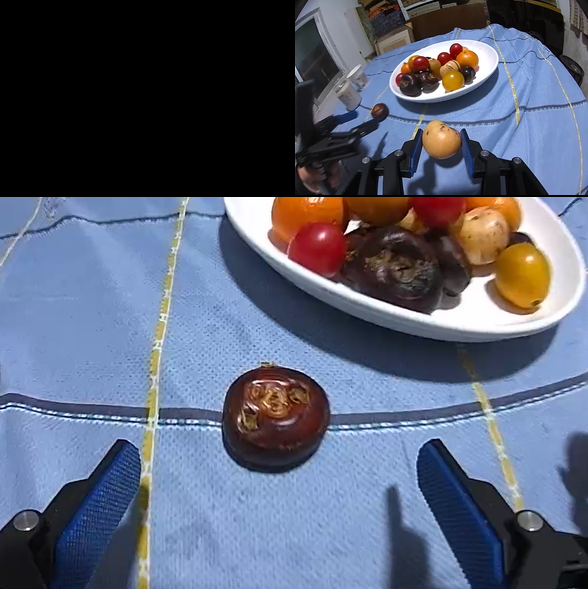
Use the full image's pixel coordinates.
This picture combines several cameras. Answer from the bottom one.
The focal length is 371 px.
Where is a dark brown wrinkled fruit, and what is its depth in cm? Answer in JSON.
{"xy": [276, 417], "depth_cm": 13.5}
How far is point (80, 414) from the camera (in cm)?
15.7
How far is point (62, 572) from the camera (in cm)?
6.0
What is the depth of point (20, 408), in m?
0.157
